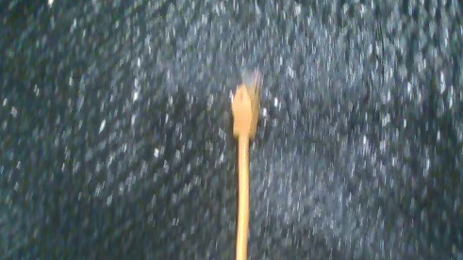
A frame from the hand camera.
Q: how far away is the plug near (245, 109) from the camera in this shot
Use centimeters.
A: 34.0 cm
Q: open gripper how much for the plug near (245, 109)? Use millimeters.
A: 16 mm
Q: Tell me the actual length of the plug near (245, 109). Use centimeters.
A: 3.6 cm
